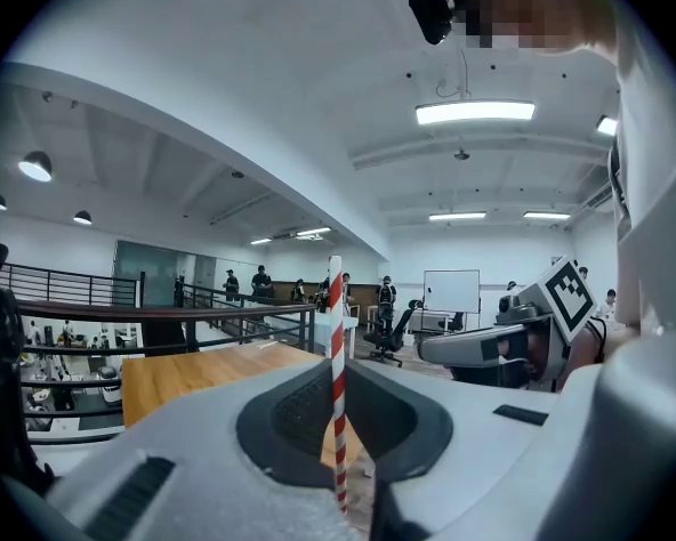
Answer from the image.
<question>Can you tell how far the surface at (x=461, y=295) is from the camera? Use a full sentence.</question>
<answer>The surface at (x=461, y=295) lies at roughly 3.34 m from the camera.</answer>
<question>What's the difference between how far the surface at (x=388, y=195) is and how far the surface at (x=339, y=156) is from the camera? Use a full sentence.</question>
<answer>Subtracting the depth of the surface at (x=339, y=156) from that of the surface at (x=388, y=195) gives 1.49 m.</answer>
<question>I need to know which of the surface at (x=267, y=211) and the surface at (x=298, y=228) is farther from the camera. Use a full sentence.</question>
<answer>In terms of distance to the camera, between the surface at (x=267, y=211) and the surface at (x=298, y=228) the larger belongs to the surface at (x=298, y=228).</answer>
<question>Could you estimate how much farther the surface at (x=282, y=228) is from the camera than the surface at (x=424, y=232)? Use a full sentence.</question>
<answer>The additional distance from the camera to the surface at (x=282, y=228), beyond the surface at (x=424, y=232), is 1.49 m.</answer>
